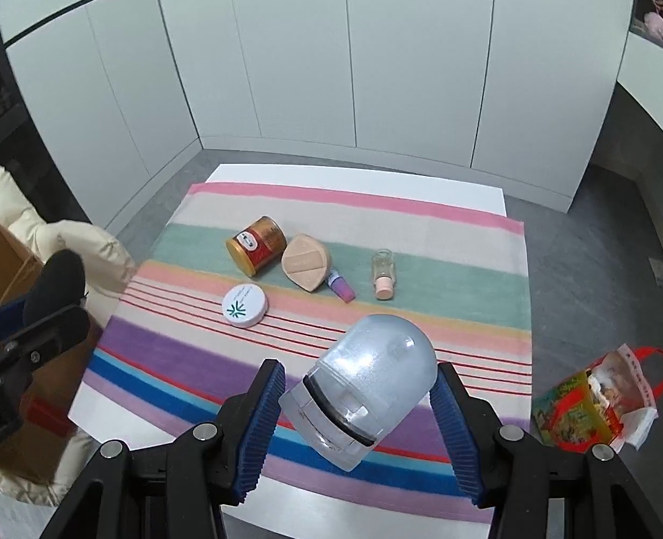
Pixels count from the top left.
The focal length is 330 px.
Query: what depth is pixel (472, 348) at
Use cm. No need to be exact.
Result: 34
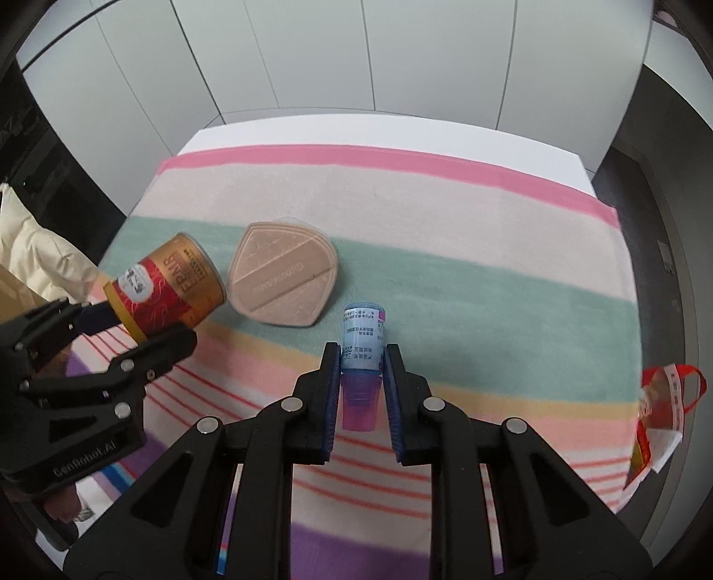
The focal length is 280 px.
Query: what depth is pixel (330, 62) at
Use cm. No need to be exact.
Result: 78
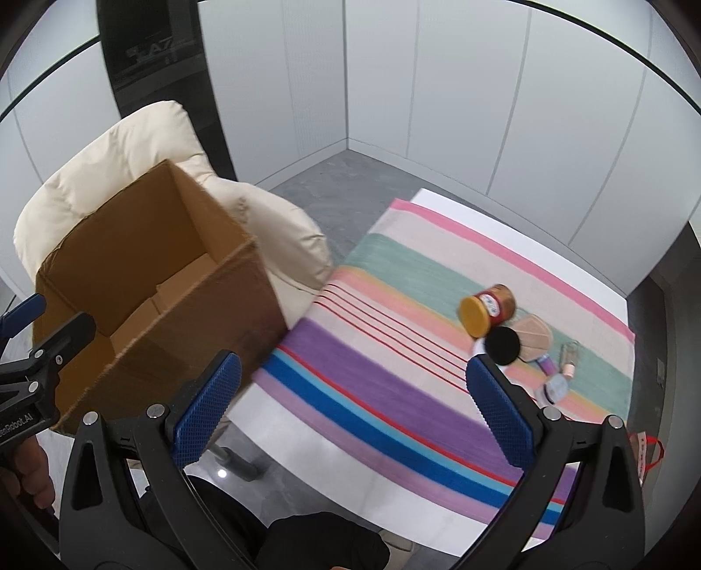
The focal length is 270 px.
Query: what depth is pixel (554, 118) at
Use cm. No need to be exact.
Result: 67
